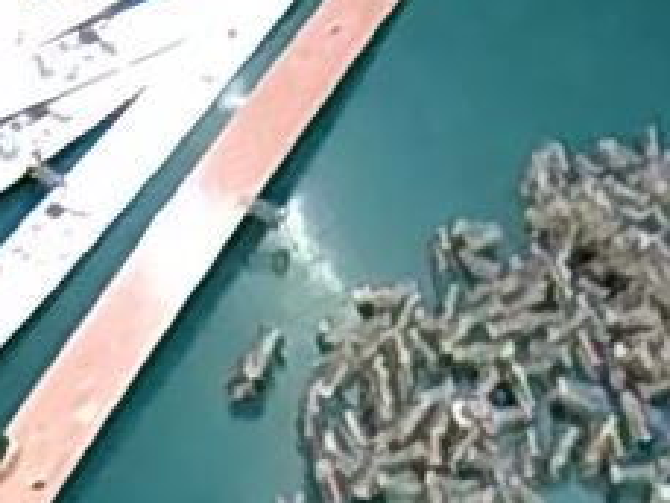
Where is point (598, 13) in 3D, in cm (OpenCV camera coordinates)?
(7.4, -6.7, 48.6)

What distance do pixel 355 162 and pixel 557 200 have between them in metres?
0.054

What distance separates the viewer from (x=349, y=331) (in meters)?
0.396

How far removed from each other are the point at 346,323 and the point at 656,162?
94 millimetres

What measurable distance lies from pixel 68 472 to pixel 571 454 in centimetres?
10.8

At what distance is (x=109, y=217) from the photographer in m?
0.429

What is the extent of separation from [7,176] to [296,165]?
0.074 meters

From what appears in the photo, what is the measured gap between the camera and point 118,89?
1.516ft

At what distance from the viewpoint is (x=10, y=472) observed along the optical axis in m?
0.358

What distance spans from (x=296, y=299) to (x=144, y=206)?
0.047 meters

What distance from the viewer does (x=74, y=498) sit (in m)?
0.363

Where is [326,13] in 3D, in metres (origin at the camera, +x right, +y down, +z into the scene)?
(-0.003, -0.066, 0.481)

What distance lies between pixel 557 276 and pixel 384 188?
0.052 metres

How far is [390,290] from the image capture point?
1.318 feet

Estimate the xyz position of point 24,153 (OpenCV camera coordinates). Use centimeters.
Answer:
(-8.0, -2.5, 44.4)

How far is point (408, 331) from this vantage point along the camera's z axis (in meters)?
0.395

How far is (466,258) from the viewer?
413 millimetres

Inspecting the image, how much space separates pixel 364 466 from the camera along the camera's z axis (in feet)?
1.204
